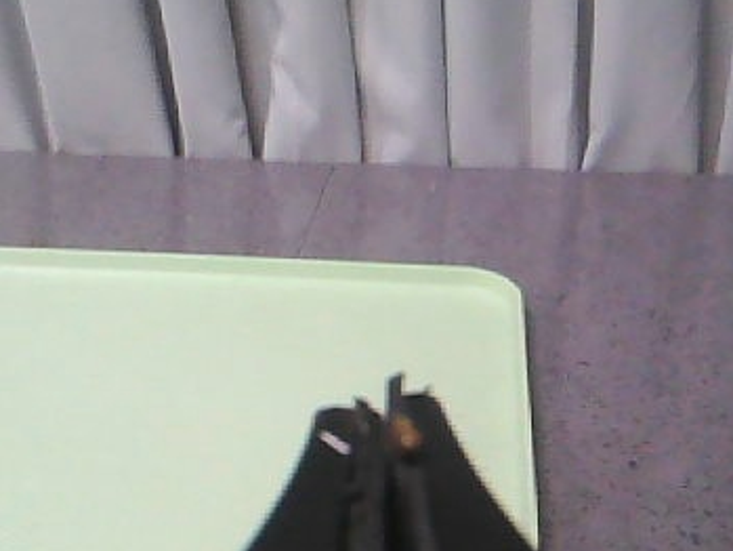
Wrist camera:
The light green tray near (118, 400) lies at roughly 51.3 cm from the camera.
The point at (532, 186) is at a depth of 77.4 cm.
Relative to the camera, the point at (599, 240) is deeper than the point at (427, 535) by 60.0 cm.
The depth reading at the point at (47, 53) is 80.8 cm.
